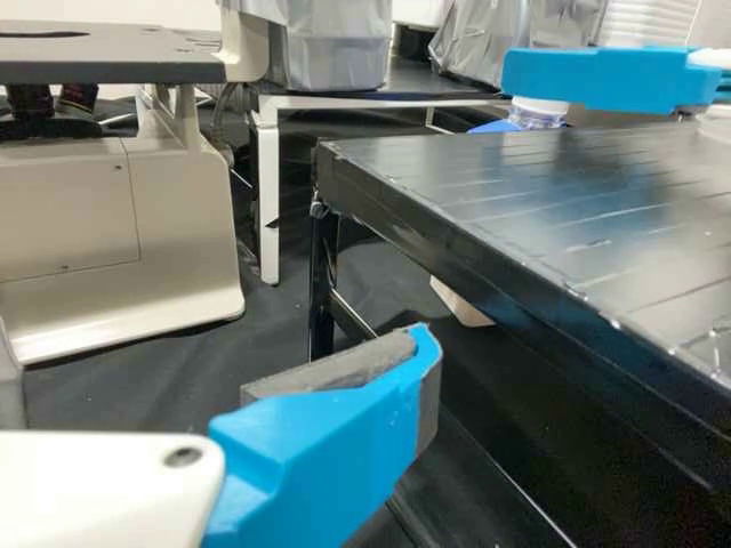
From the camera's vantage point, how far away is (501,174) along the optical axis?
0.237 meters

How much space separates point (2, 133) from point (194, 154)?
112 mm

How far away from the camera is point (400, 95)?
1.338 feet

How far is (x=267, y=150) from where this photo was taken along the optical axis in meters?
0.376

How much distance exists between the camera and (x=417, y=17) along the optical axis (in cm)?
57.2

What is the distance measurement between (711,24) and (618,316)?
0.544 meters

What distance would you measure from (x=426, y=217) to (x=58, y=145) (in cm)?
25.2

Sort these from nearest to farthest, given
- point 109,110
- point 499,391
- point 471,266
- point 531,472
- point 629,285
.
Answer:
point 629,285
point 471,266
point 531,472
point 499,391
point 109,110

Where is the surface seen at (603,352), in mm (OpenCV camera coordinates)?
(64, 21, 135)

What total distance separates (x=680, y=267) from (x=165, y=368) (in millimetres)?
298

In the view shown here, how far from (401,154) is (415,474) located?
6.86 inches

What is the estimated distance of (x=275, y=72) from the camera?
1.189 feet

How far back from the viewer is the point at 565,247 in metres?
0.169

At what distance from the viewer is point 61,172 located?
0.300 m

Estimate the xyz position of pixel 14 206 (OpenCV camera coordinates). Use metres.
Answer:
(-0.206, -0.040, 0.296)

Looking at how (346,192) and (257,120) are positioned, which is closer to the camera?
(346,192)

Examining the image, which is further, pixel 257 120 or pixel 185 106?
pixel 257 120

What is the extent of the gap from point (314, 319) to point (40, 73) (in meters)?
0.190

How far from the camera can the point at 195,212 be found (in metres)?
0.347

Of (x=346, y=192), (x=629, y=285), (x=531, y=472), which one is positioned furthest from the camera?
(x=531, y=472)

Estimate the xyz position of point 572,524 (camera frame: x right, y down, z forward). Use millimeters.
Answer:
(109, 132, 265)

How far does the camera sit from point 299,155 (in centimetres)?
70.5

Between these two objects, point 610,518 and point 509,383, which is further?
point 509,383
